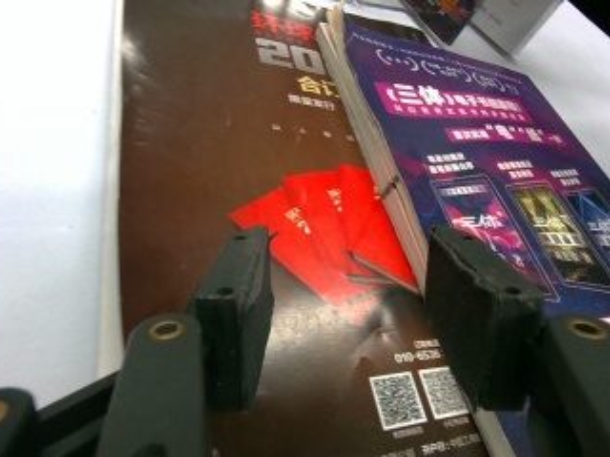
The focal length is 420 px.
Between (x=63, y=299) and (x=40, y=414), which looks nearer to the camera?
(x=40, y=414)

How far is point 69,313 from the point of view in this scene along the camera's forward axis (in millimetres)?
122

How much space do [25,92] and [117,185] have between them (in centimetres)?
6.1

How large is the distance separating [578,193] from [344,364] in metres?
0.19

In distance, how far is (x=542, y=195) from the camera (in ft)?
0.72

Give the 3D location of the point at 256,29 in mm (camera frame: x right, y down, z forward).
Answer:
(-27, -113, 234)

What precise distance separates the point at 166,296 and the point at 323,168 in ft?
0.30

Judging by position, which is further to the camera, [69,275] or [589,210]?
[589,210]

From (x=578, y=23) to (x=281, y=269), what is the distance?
0.57m

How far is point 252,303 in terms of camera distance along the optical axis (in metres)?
0.08

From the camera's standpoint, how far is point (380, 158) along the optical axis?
189mm

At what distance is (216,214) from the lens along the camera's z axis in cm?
15.2

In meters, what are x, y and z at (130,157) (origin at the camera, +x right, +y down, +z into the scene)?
(-0.064, -0.026, 0.154)

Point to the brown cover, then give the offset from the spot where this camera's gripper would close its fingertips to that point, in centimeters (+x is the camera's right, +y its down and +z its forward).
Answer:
(199, 162), offset (-5.4, -3.3, 5.1)

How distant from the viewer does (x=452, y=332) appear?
0.09 meters

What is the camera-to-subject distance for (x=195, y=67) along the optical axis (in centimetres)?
19.7

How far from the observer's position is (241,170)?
16.9cm

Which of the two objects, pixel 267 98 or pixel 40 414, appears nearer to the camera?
pixel 40 414
